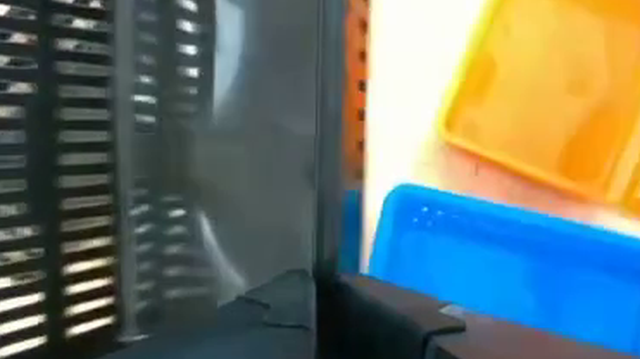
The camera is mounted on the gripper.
which is nearer, the spot at pixel (621, 342) or the spot at pixel (12, 11)

The spot at pixel (12, 11)

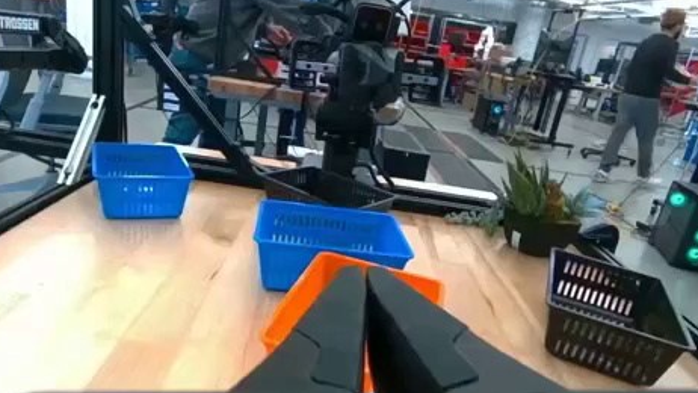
which is nearer, the spot at pixel (121, 50) or the spot at pixel (543, 297)

The spot at pixel (543, 297)

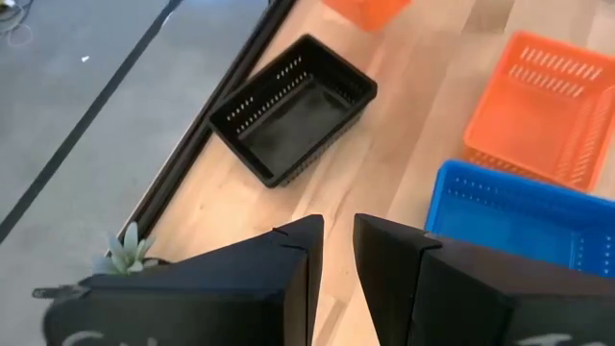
which is nearer, the small green plant at (126, 252) or the spot at pixel (135, 310)

The spot at pixel (135, 310)

